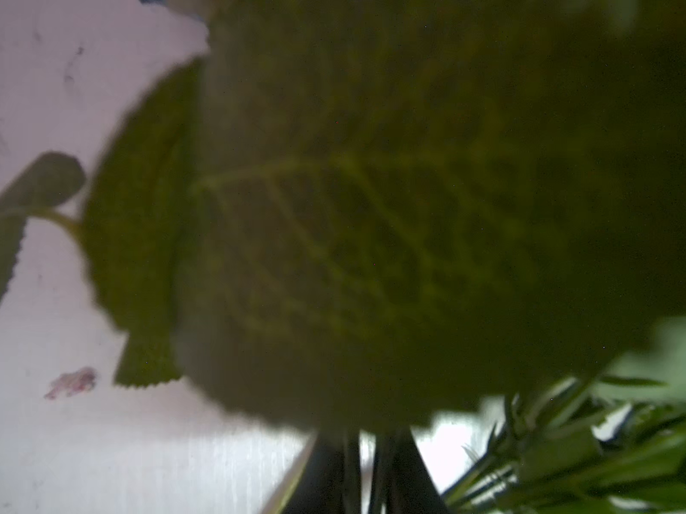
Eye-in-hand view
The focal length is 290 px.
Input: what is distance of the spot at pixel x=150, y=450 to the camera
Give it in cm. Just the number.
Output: 10.5
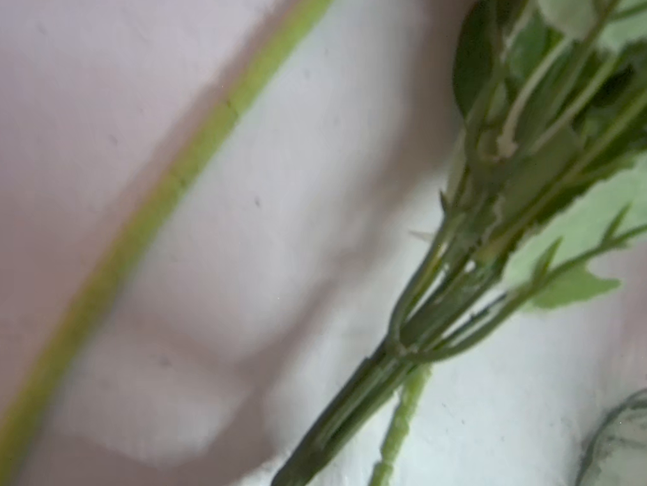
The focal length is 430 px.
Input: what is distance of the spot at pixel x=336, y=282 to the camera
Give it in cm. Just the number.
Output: 11.3
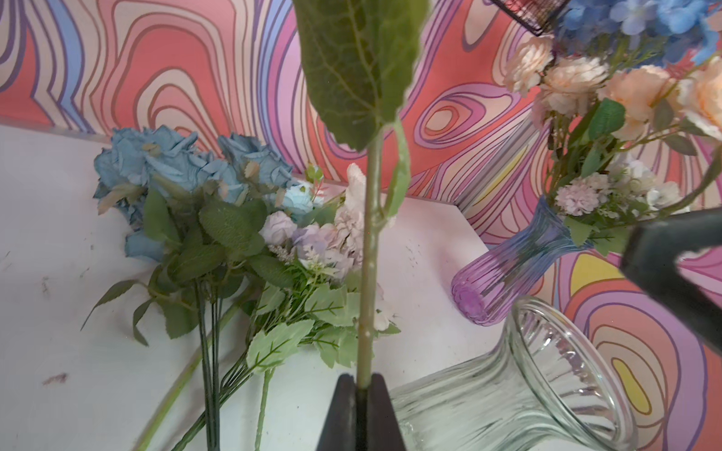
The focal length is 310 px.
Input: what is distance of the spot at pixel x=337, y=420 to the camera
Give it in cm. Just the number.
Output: 7.5
